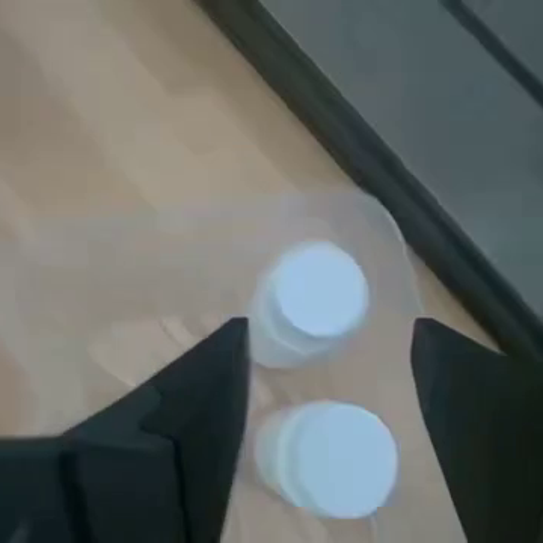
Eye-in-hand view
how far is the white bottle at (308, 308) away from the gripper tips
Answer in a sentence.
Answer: The white bottle at (308, 308) is located 6.2 cm from the end effector's fingertips.
